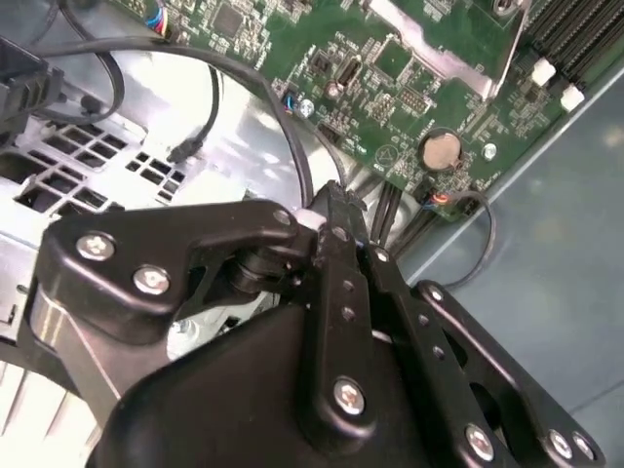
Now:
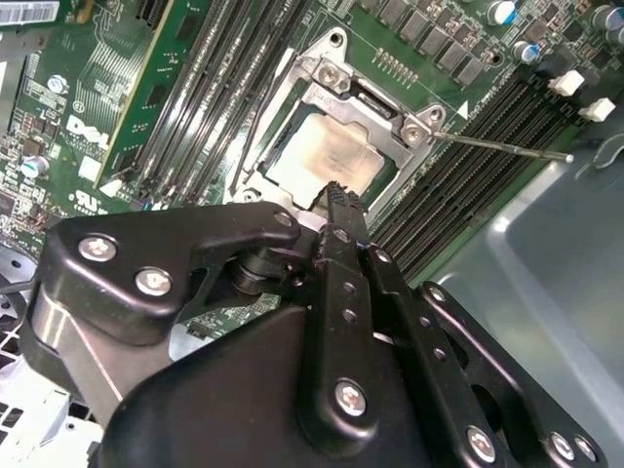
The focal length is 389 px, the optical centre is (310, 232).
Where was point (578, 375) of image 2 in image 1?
out of view
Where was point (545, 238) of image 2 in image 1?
out of view
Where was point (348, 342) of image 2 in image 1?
on the gripper
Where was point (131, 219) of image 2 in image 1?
on the gripper
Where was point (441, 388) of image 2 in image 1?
on the gripper
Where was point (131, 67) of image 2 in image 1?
out of view
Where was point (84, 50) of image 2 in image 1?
out of view
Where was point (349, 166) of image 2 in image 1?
out of view
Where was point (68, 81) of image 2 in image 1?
out of view
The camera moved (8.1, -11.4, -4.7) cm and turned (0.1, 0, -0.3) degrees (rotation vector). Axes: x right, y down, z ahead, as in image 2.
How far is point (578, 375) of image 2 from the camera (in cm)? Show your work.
Same point in image 1: out of view, so can't triangulate
Depth ≈ 13.3 cm
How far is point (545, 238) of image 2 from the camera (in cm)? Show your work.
Same point in image 1: out of view, so can't triangulate
Depth ≈ 17.6 cm
